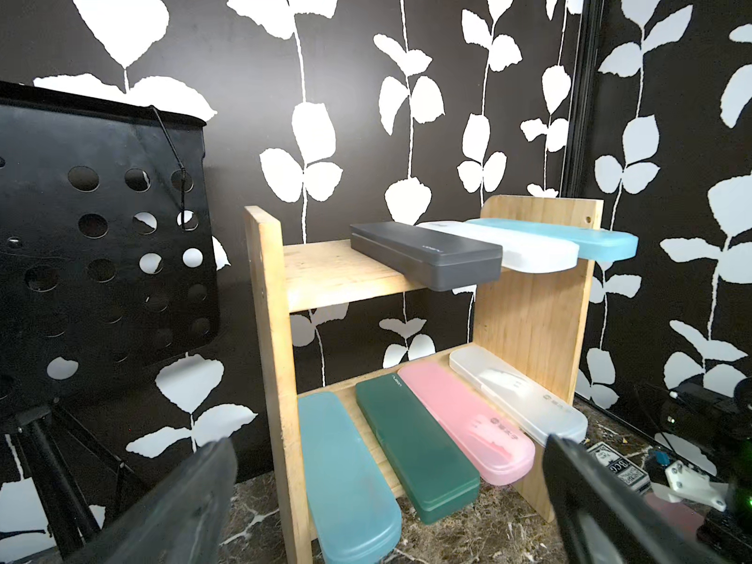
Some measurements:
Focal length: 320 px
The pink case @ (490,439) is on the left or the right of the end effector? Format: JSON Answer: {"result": "right"}
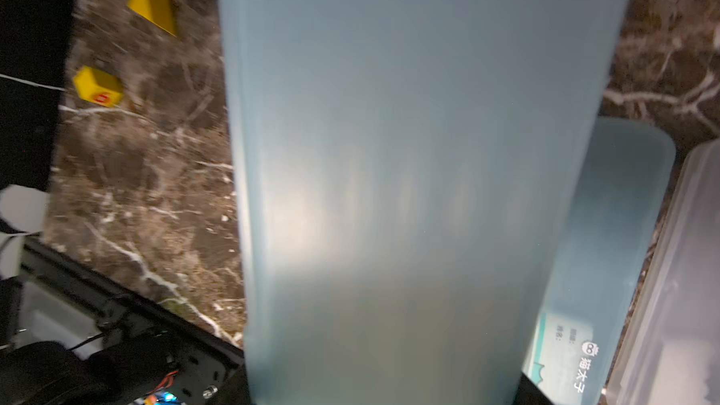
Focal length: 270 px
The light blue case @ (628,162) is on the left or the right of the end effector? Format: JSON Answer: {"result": "right"}
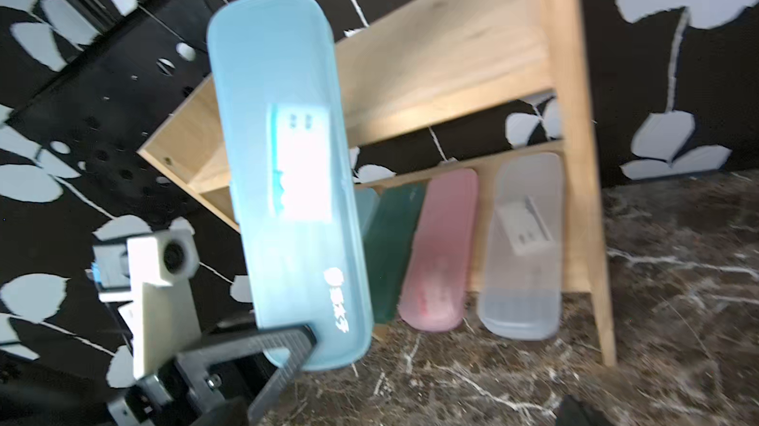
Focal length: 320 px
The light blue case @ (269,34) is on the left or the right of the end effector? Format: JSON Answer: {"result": "left"}
